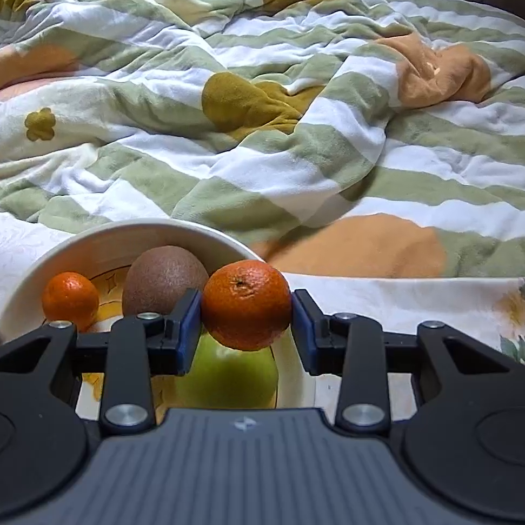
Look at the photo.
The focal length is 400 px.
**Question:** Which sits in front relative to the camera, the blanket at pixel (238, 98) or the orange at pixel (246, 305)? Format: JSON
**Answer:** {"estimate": "orange"}

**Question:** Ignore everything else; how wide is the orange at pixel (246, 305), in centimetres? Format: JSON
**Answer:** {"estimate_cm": 2.8}

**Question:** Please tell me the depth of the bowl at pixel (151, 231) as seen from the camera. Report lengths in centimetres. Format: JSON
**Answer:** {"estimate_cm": 24.5}

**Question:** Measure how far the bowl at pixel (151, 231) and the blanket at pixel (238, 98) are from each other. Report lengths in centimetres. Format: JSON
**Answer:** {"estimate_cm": 38.1}

